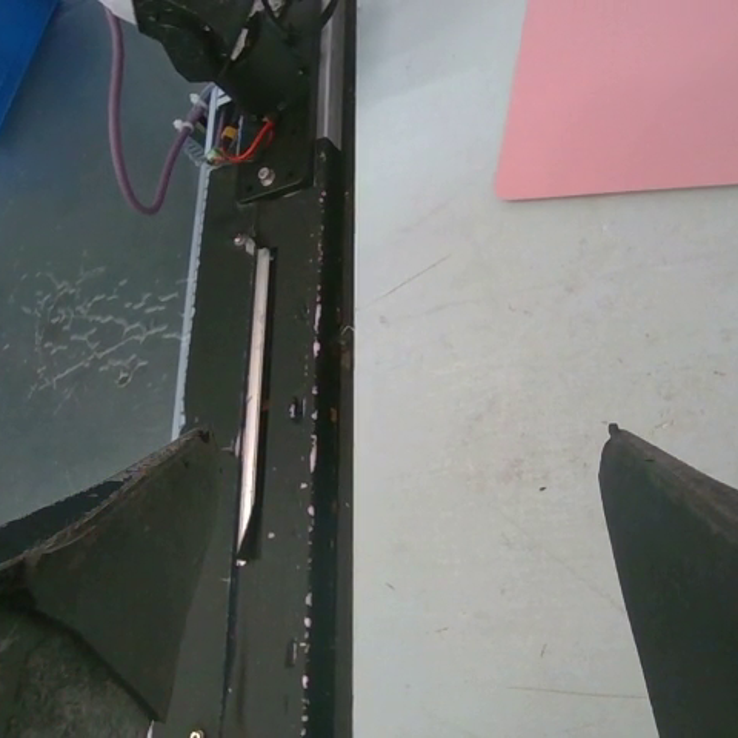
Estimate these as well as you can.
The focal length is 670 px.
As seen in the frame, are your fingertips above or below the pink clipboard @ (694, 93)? below
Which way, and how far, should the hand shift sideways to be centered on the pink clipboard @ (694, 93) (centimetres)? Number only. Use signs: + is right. 16.7
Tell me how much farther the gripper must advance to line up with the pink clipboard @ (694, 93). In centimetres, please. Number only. 29.1
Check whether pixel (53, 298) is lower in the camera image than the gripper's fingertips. no
